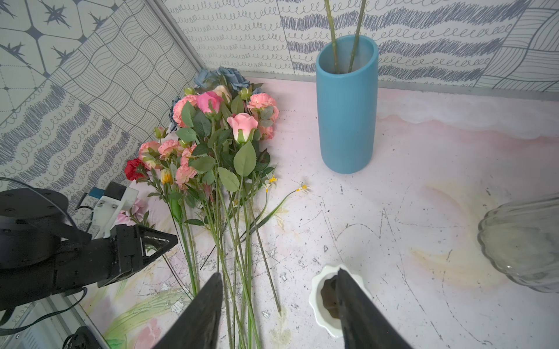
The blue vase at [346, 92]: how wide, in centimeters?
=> Close to 7.8 cm.
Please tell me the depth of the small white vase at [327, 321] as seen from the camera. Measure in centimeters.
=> About 16.3 cm from the camera.
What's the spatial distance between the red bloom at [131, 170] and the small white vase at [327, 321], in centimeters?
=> Approximately 59.3 cm.
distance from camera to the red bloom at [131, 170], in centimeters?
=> I'd say 53.8 cm.
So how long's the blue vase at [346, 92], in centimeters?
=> I'd guess 21.1 cm.
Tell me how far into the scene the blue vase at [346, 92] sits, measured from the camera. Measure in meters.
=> About 0.234 m from the camera.
